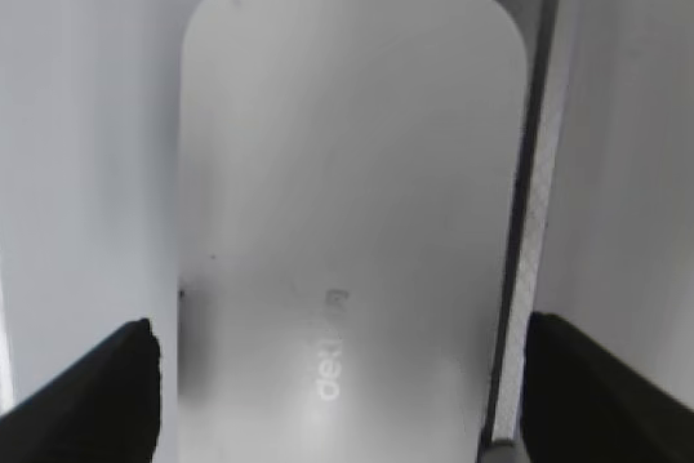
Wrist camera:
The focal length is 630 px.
Distance, please: fingertips to the eraser. Use cm.
1.4 centimetres
